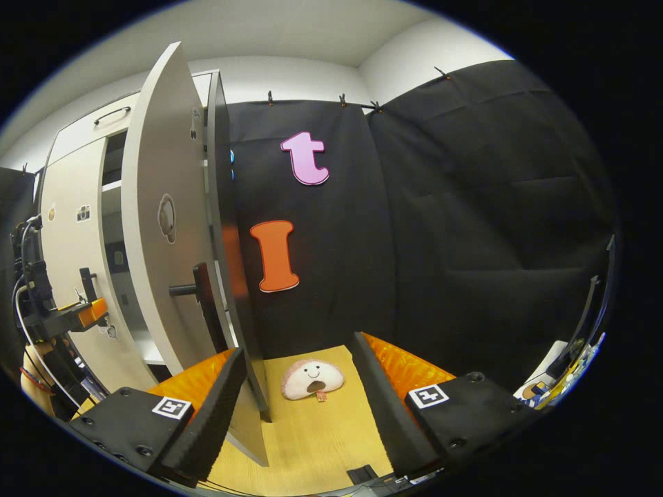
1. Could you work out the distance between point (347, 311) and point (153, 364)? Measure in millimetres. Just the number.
393
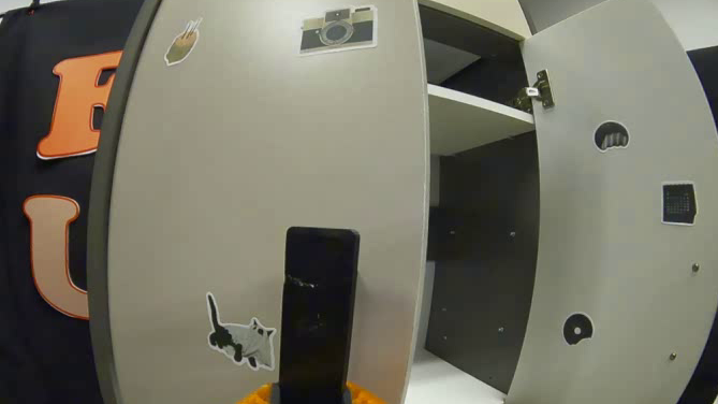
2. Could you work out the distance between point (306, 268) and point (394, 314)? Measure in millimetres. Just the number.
51
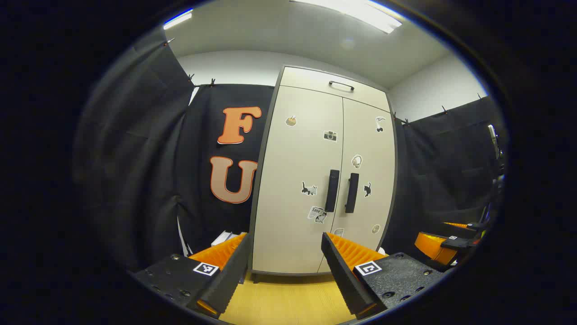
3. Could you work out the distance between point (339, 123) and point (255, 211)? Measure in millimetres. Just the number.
451
